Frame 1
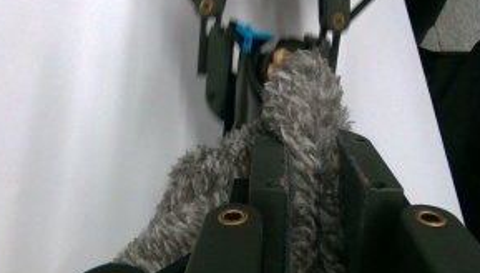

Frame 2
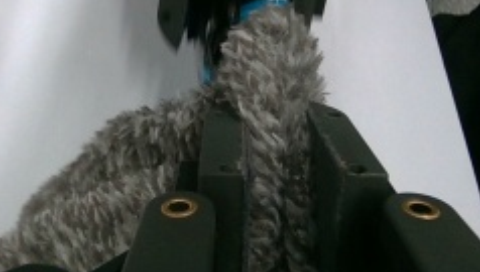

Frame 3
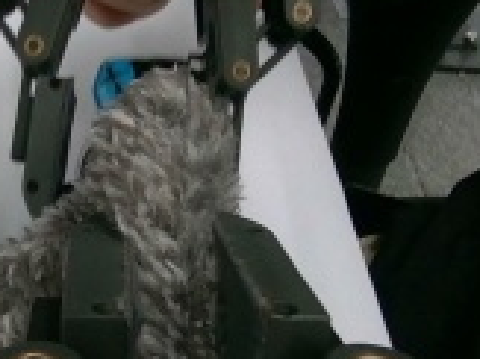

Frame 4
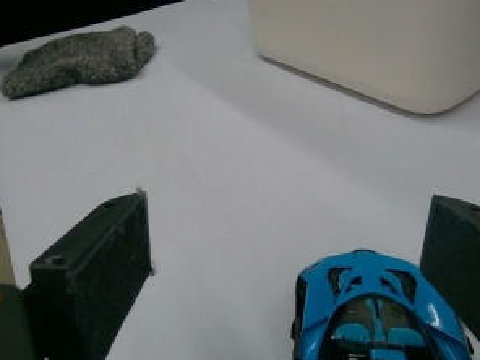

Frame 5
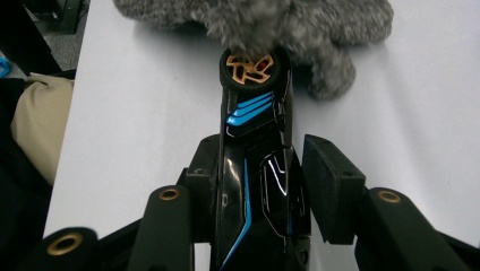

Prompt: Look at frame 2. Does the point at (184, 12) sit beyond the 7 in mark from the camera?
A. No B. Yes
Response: A

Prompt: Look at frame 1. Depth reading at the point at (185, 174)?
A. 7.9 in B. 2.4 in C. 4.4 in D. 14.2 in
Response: C

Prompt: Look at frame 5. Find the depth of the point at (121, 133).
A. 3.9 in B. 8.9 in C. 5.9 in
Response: C

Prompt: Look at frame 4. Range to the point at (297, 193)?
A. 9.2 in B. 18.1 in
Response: A

